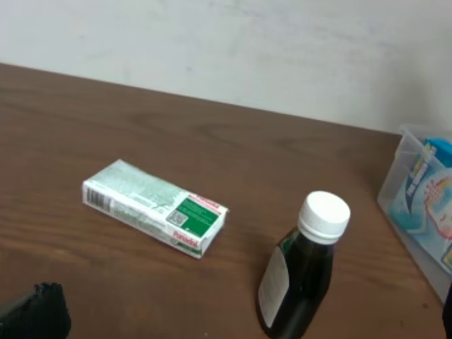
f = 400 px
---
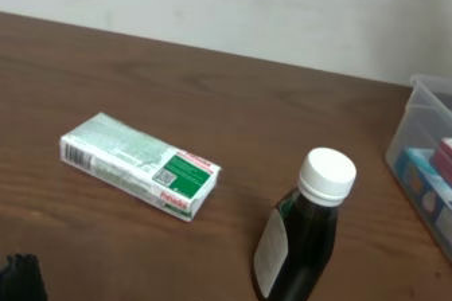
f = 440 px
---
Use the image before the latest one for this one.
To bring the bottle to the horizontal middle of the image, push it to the left.
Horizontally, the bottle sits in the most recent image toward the right.
